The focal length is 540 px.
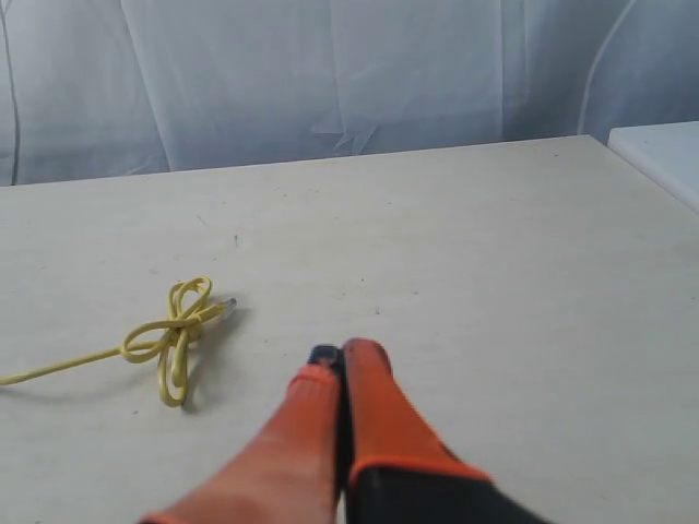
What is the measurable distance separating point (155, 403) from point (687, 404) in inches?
13.19

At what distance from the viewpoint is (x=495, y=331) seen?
1.294ft

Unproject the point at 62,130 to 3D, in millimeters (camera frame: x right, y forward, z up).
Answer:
(-383, 730, 146)

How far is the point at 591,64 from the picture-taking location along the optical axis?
2.327 feet

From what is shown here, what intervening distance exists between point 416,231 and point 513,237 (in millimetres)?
89

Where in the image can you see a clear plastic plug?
[229, 305]

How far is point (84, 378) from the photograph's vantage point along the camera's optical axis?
384mm

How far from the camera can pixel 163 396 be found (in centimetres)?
35.0

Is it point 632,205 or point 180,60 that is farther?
point 180,60

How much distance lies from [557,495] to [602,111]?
0.604 meters

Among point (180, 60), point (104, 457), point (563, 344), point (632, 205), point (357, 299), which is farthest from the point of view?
point (180, 60)

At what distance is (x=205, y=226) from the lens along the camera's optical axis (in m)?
0.557

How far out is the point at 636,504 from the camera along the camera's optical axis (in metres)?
0.279

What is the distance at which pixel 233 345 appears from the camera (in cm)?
40.1

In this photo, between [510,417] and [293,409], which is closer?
[293,409]

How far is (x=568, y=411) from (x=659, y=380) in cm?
6.7

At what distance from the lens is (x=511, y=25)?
0.673 metres

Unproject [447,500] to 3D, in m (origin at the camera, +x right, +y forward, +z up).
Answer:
(0.012, 0.064, -0.031)
